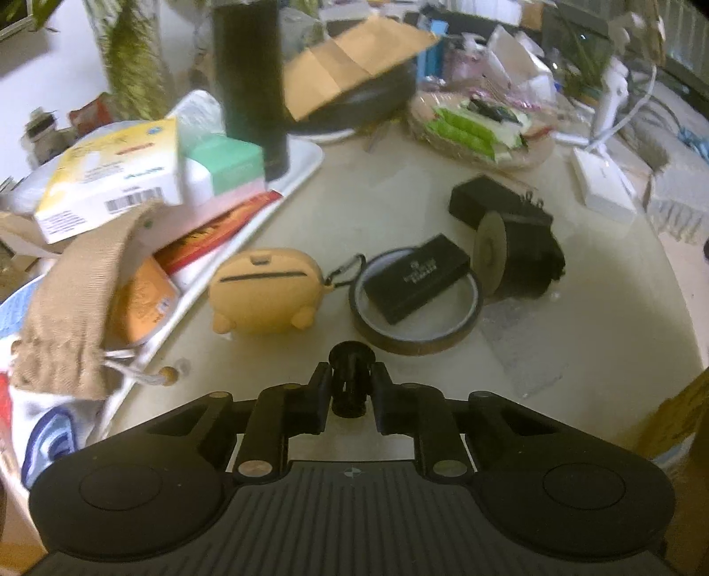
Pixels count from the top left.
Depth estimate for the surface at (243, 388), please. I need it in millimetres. The depth is 181 mm.
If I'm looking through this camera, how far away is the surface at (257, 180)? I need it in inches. 10.7 in or so.
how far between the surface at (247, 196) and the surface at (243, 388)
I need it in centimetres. Just about 17.0 cm.
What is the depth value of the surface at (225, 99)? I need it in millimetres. The camera is 251 mm from the surface at (225, 99).
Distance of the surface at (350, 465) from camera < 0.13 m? Yes.
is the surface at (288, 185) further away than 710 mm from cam No.
